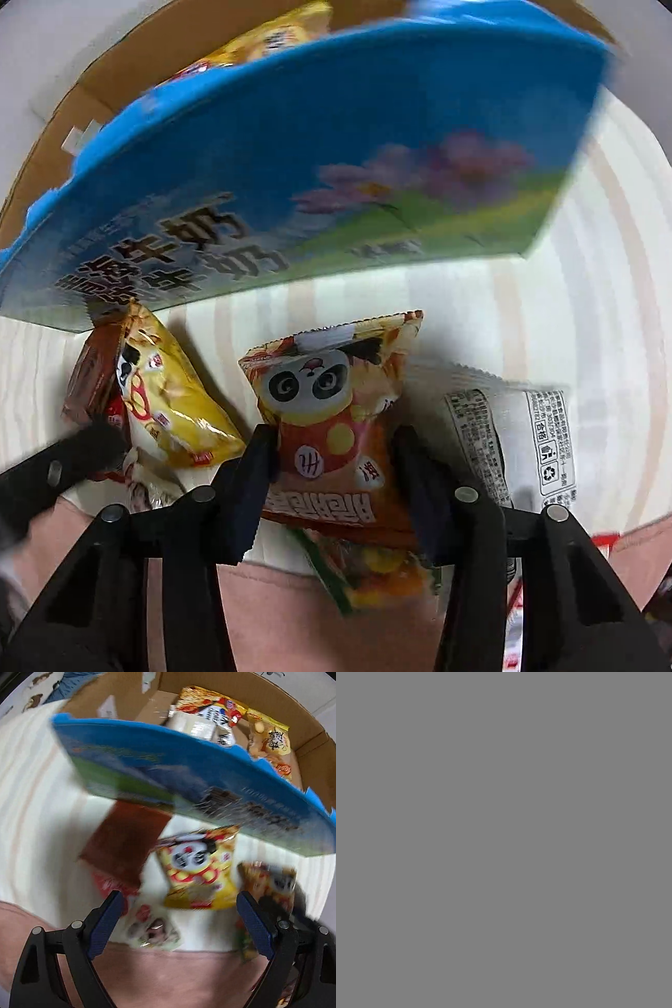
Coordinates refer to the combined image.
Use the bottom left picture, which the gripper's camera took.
Is it the case that the surface at x=204, y=781 is closer to the camera than the yellow panda bag at x=198, y=871? Answer yes or no. Yes.
Is it the case that the surface at x=159, y=835 is closer to the camera than the surface at x=167, y=790? Answer yes or no. No.
Compute the depth of the surface at x=64, y=840 in camera coordinates. Give it in cm. Answer in a sentence. The photo places the surface at x=64, y=840 at a depth of 13 cm.
Estimate how far the surface at x=137, y=869 lies from the surface at x=204, y=781 in the physical scene. Give it in cm. Answer in a sentence. The surface at x=204, y=781 and the surface at x=137, y=869 sit about 9 cm from each other.
What is the distance between the camera and the surface at x=197, y=885, in cm? Answer in a sentence. The camera's distance to the surface at x=197, y=885 comes out to 14 cm.
How far away from the viewer does the surface at x=137, y=869 sit, in cm? Answer in a sentence. Relative to the camera, the surface at x=137, y=869 sits at a depth of 13 cm.
In this photo, does the surface at x=221, y=863 lie less than 6 cm from the point the shot was taken from? Answer yes or no. No.
distance from the surface at x=167, y=790 to the yellow panda bag at x=198, y=871, in cm? Answer in a sentence. A string stretched from the surface at x=167, y=790 to the yellow panda bag at x=198, y=871 would measure 7 cm.
